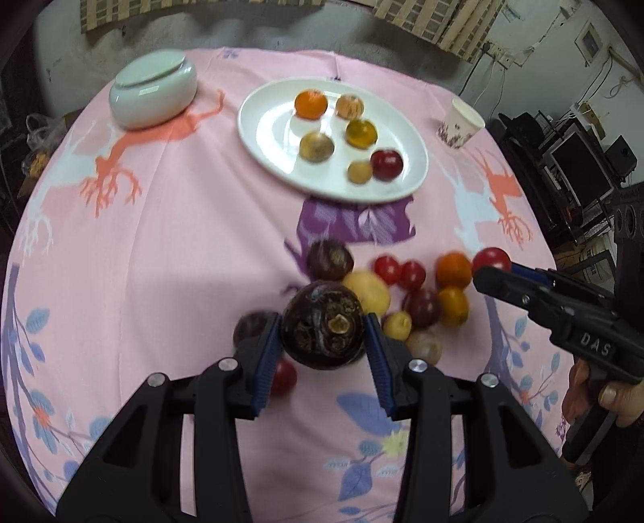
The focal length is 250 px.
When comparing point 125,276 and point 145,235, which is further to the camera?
point 145,235

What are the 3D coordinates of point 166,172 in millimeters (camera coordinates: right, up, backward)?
(-173, 93, -226)

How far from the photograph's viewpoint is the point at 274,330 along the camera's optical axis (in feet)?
0.35

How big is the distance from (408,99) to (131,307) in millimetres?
563

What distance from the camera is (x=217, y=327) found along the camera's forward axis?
7.29 inches

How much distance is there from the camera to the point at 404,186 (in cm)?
28.1

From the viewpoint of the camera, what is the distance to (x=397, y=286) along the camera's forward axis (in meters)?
0.24

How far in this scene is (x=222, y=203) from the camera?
0.747ft

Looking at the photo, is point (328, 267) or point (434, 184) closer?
point (328, 267)

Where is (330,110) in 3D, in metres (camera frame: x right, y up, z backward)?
(0.013, 0.222, -0.332)

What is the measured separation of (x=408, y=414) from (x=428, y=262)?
0.23 meters

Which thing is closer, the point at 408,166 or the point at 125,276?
the point at 125,276

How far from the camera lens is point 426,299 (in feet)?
0.69

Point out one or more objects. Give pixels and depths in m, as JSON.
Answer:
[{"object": "white plate", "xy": [262, 121], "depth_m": 0.283}, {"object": "dark purple round fruit", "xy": [322, 322], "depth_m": 0.106}, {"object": "pink patterned cloth", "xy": [161, 262], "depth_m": 0.190}, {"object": "paper cup", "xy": [461, 123], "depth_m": 0.324}, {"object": "pale green lidded bowl", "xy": [155, 95], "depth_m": 0.209}]

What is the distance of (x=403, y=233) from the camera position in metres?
0.27

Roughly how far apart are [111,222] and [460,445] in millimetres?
447

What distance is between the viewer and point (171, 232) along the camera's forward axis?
8.00 inches

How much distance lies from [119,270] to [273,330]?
181 millimetres
